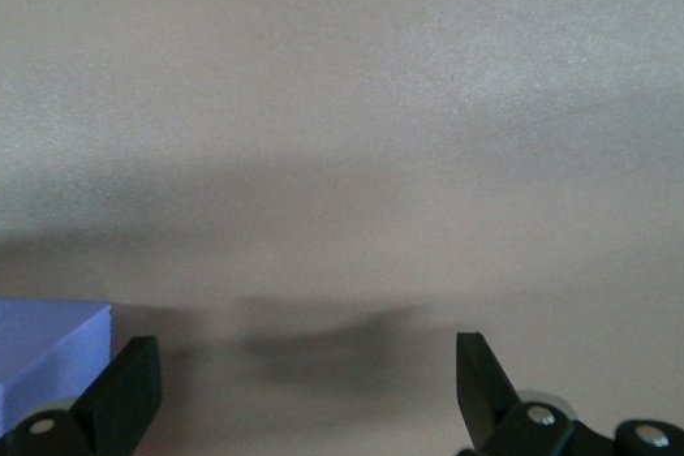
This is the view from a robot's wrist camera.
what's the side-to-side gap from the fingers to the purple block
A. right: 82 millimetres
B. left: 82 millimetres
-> B.
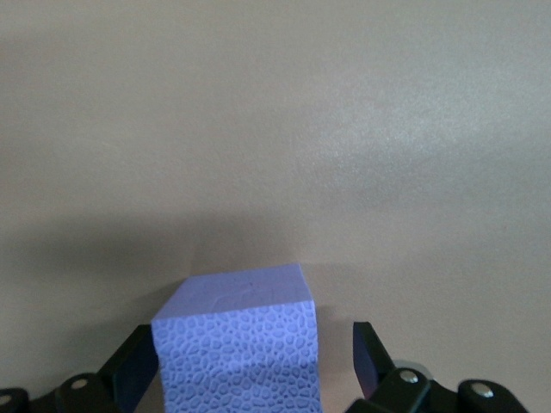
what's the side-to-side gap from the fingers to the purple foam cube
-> left: 4 millimetres
